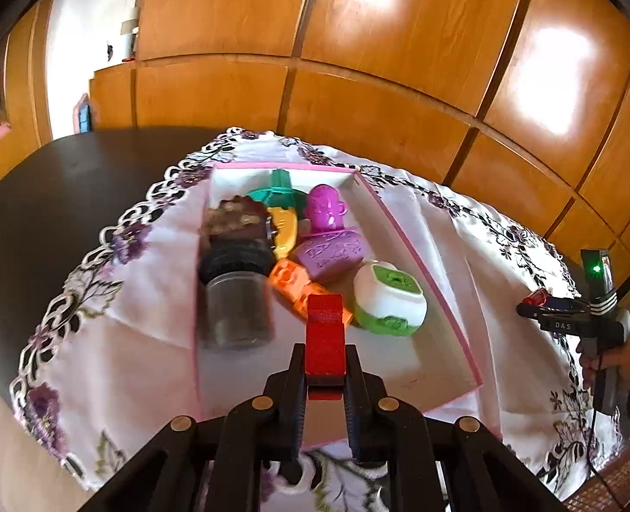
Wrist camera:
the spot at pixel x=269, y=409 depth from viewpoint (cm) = 6.9
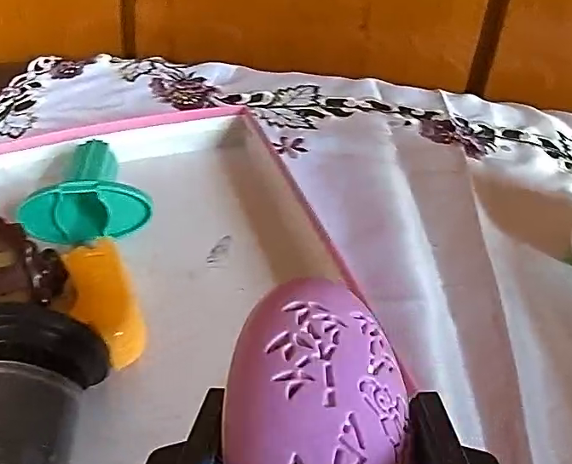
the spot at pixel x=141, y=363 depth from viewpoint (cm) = 22.3
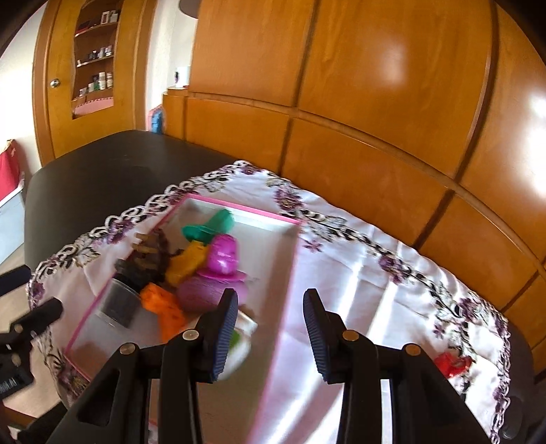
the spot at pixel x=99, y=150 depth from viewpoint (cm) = 54.7
